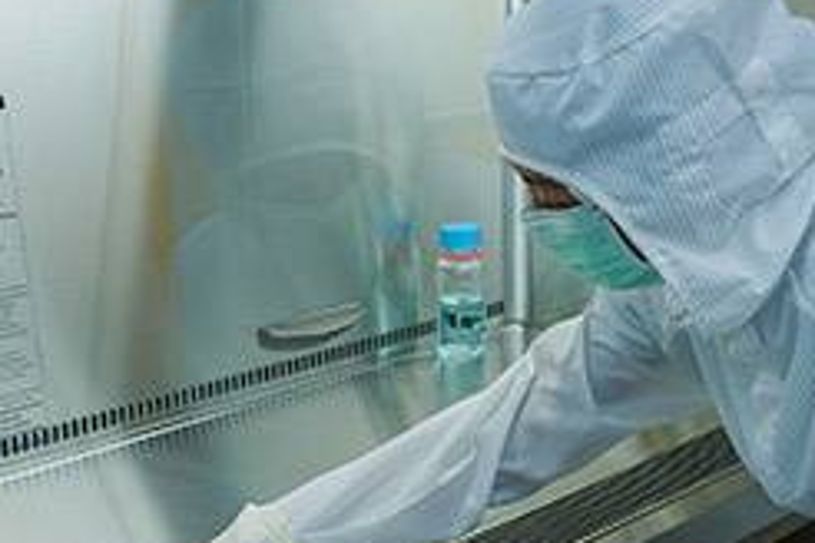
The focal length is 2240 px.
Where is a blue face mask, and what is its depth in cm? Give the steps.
Location: (588, 246)
Opposite edges: (528, 210), (654, 283)
Size in pixels = sqrt((654 - 528)^2 + (283 - 210)^2) = 146 px
True size ≈ 11.4 cm
Depth = focal length * true size / size in pixels = 2240 * 11.4 / 146 = 174.9 cm
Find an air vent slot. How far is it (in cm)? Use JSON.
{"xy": [163, 402], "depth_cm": 219.6}
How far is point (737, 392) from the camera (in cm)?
182.7
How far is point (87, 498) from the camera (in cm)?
204.6
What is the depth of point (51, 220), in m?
2.049
